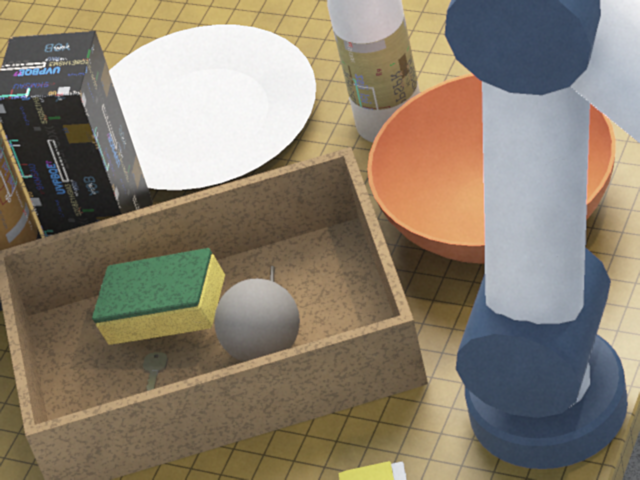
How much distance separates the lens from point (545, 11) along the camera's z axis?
1336mm

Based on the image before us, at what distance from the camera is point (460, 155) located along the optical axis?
1887mm

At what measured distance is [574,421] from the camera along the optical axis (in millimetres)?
1644

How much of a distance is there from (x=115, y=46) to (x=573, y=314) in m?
0.66

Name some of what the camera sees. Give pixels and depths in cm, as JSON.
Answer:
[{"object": "ball", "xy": [256, 319], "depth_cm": 173.4}, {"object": "box", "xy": [68, 131], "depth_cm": 177.6}]

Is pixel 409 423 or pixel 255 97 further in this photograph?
pixel 255 97

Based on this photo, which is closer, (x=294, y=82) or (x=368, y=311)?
(x=368, y=311)

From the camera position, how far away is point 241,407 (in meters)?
1.71

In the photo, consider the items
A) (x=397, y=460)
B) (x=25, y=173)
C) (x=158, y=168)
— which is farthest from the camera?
(x=158, y=168)

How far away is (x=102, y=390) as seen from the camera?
1.79 metres

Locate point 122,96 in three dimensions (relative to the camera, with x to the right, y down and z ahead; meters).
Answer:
(-0.176, -0.128, 2.020)

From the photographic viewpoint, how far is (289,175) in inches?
71.74

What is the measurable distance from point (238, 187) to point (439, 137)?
18.3 cm

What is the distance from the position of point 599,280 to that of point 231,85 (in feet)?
1.65

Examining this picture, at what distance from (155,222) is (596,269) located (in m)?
0.39

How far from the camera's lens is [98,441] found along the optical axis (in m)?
1.70

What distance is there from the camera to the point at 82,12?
2.13 meters

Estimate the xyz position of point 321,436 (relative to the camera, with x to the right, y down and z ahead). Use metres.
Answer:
(0.001, 0.149, 1.723)
